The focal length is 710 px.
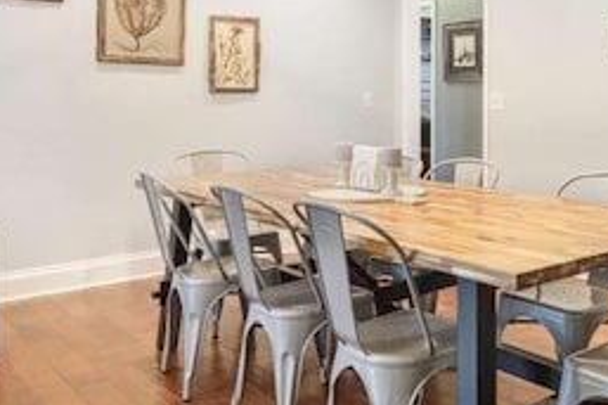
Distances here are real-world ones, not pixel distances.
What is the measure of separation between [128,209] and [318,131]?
1425 mm

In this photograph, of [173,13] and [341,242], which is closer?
[341,242]

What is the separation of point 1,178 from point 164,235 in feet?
5.50

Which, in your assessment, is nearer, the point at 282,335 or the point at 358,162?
the point at 282,335

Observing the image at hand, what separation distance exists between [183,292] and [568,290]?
58.9 inches

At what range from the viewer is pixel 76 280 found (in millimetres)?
4654

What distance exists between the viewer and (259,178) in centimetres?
359

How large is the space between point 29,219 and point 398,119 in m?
2.69

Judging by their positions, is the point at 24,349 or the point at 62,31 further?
the point at 62,31

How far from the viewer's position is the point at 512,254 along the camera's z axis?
1759 mm

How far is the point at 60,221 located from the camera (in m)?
4.59

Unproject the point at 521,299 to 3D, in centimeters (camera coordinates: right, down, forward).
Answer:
(77, 34, 245)

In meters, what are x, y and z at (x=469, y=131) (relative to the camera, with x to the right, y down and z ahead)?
(1.50, -0.64, 6.28)

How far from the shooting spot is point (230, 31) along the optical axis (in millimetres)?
4905

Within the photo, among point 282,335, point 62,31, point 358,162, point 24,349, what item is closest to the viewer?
point 282,335

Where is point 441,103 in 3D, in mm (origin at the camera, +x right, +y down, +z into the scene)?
(1279, -919, 6453)

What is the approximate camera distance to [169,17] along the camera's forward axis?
4.70m

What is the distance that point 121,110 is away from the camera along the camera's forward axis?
184 inches

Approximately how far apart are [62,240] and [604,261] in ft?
11.7

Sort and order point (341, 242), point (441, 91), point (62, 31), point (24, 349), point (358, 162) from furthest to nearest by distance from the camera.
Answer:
point (441, 91), point (62, 31), point (24, 349), point (358, 162), point (341, 242)

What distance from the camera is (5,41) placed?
4310 millimetres

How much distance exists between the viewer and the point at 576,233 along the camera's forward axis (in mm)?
2010

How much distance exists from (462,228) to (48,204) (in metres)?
3.05
